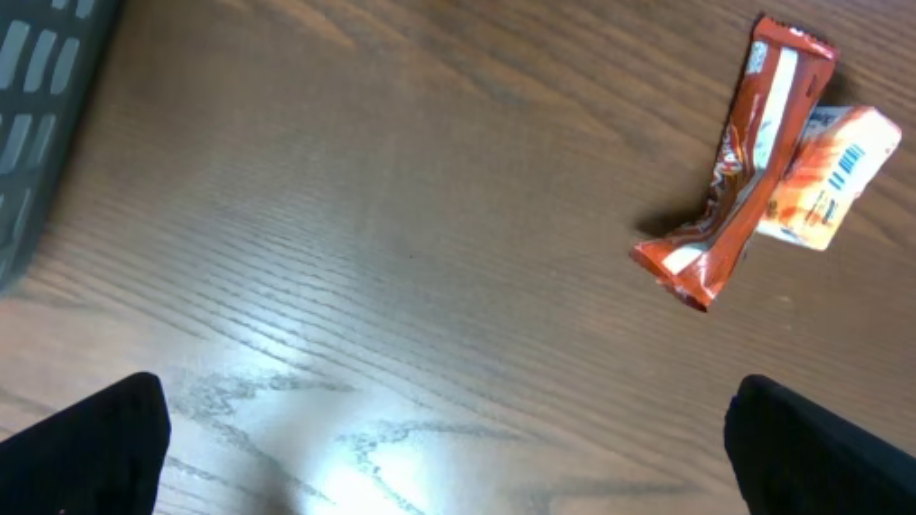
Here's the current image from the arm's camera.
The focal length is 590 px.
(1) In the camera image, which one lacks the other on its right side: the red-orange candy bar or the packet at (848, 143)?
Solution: the packet
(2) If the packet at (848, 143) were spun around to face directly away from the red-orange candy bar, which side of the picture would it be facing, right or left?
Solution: right
